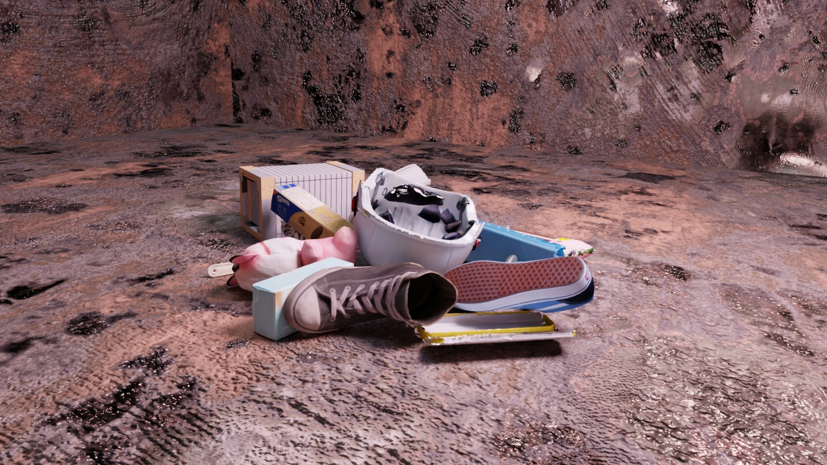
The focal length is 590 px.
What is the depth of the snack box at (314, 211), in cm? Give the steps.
Edges: (273, 190), (334, 234)
True size ~ 14.7 cm
Size in the image = sqrt((334 - 273)**2 + (234 - 190)**2) = 75 px
Depth = focal length * true size / size in the image = 590 * 14.7 / 75 = 115.6 cm
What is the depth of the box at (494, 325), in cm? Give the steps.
Edges: (419, 336), (573, 330)
True size ~ 22.2 cm
Size in the image = sqrt((573 - 419)**2 + (336 - 330)**2) = 154 px
Depth = focal length * true size / size in the image = 590 * 22.2 / 154 = 85.1 cm
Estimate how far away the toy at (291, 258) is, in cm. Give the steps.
Edges: (227, 281), (357, 245)
True size ~ 22.6 cm
Size in the image = sqrt((357 - 227)**2 + (281 - 245)**2) = 135 px
Depth = focal length * true size / size in the image = 590 * 22.6 / 135 = 98.8 cm
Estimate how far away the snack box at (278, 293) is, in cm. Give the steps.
Edges: (252, 301), (353, 266)
True size ~ 16.2 cm
Size in the image = sqrt((353 - 252)**2 + (301 - 266)**2) = 107 px
Depth = focal length * true size / size in the image = 590 * 16.2 / 107 = 89.3 cm
